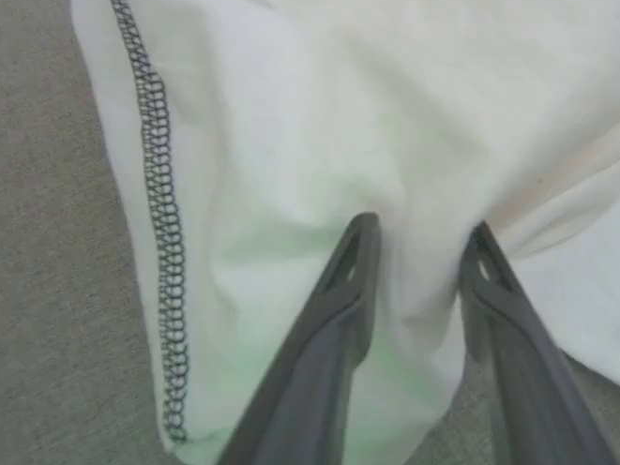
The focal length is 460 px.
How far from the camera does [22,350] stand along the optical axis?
13.8 centimetres

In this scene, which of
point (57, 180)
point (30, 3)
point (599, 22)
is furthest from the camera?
point (30, 3)

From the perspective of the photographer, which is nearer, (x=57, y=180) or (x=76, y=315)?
(x=76, y=315)

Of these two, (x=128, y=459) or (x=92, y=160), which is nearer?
(x=128, y=459)

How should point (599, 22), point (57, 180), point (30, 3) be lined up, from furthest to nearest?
point (30, 3), point (57, 180), point (599, 22)

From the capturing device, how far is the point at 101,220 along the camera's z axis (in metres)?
0.152

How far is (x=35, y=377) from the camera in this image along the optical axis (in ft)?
0.441

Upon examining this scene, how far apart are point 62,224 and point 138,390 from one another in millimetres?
58

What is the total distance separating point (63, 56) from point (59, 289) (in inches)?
3.90

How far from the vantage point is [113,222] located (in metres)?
0.152

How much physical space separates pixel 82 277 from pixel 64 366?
0.024 metres

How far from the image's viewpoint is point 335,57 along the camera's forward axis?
0.143 meters

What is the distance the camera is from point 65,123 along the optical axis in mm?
173

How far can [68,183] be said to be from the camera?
161 millimetres

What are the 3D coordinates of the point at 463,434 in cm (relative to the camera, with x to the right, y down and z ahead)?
(3.8, 5.1, 11.3)

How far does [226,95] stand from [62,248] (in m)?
0.066

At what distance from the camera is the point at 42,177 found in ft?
0.535

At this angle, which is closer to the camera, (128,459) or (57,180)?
(128,459)

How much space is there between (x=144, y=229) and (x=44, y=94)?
3.22 inches

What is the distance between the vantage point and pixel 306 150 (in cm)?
12.8

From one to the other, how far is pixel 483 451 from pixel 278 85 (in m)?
0.113

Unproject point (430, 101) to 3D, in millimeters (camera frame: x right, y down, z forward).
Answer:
(34, -37, 125)

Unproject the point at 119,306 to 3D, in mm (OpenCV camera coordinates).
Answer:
(-51, 20, 140)
